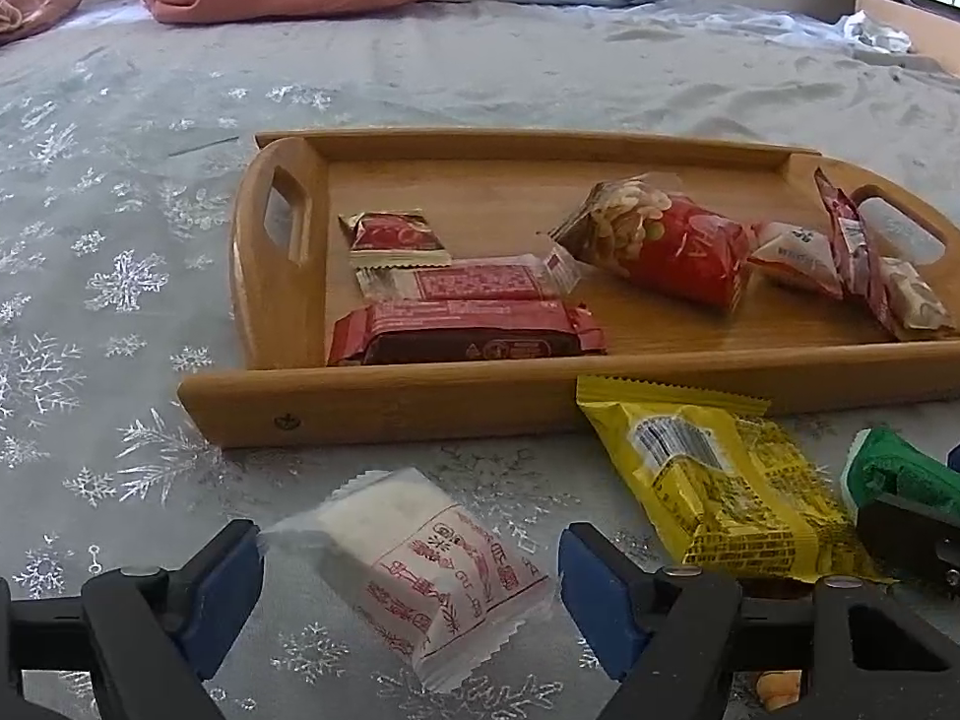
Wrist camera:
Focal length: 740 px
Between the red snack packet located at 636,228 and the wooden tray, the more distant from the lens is the wooden tray.
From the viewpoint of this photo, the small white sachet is 0.134 meters away.
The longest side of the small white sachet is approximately 0.047 meters.
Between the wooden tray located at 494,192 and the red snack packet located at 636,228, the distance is 0.115 meters.
